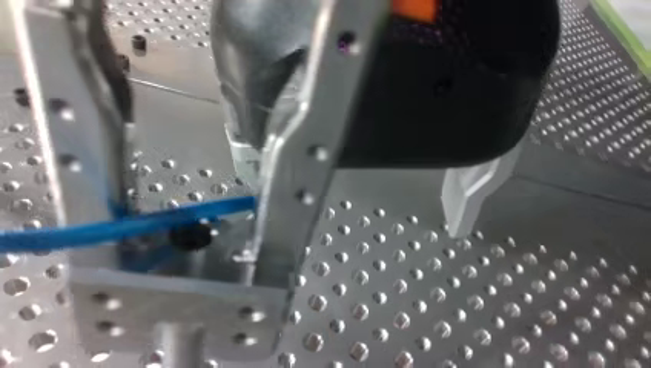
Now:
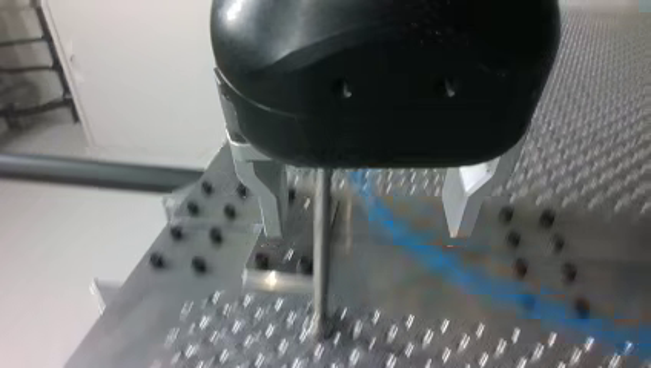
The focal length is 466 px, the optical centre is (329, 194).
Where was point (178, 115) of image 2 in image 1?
out of view
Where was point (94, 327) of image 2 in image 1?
out of view
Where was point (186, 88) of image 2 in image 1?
out of view
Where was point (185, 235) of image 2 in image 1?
out of view
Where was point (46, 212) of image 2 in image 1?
out of view
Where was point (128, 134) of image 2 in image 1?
out of view
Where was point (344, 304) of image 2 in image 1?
out of view
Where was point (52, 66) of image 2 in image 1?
out of view
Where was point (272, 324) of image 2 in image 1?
out of view
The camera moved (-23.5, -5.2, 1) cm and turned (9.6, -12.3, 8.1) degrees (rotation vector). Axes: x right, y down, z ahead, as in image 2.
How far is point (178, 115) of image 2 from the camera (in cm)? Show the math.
Match in image 1: out of view, so can't triangulate
Estimated depth: about 170.9 cm
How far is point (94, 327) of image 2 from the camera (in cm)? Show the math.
Match in image 1: out of view, so can't triangulate
Estimated depth: about 27.4 cm
